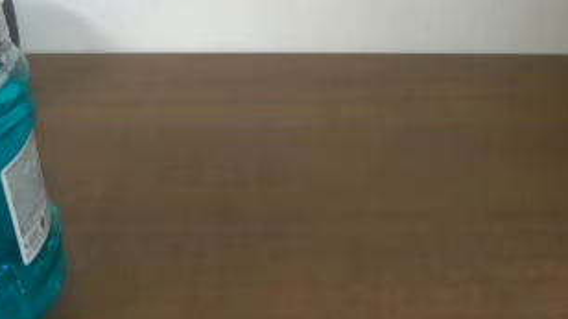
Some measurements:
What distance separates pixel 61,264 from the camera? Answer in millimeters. Approx. 332 mm.
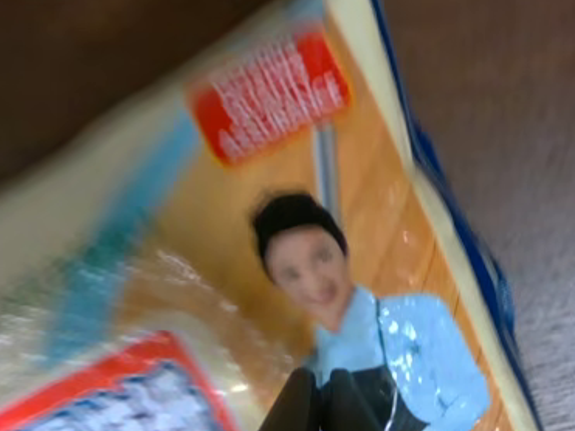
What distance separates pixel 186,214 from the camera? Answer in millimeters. Approx. 103 mm.
